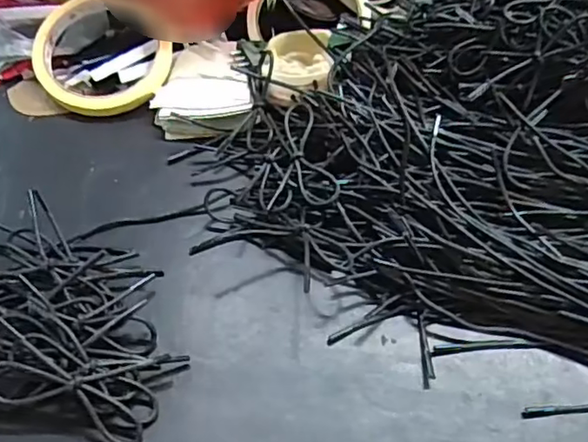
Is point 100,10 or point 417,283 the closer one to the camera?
point 417,283

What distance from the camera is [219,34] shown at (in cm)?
42.7

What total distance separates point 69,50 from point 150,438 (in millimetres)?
280

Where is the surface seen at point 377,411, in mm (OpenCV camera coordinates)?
(41, 94, 295)

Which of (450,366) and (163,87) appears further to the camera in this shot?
(163,87)

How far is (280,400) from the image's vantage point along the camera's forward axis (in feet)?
0.967

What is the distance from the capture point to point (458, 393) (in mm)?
305

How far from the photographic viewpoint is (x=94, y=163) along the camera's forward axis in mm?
382

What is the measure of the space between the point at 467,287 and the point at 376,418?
8.6 centimetres

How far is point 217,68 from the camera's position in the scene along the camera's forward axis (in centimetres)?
42.1

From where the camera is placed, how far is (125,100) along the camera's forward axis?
40.6 cm

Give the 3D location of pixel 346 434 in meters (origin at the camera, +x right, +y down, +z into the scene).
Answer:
(0.025, 0.102, 0.285)

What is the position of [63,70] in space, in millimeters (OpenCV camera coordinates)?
(-163, -106, 423)

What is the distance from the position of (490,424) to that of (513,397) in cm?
2.0

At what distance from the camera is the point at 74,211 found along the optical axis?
356 mm

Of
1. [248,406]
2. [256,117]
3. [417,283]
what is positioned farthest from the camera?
[256,117]

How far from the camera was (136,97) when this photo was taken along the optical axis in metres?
0.406

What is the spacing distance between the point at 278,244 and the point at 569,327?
0.165 meters

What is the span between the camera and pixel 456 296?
0.324 metres

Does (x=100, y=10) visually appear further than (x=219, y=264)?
Yes

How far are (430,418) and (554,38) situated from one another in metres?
0.234

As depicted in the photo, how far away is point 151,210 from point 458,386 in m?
0.201

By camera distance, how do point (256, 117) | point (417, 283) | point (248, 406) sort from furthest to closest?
point (256, 117), point (417, 283), point (248, 406)
